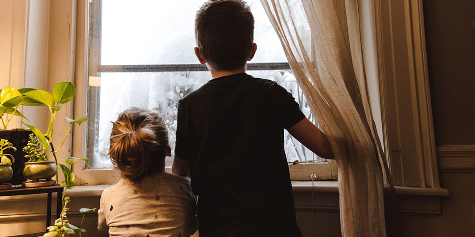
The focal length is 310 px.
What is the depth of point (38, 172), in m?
0.939
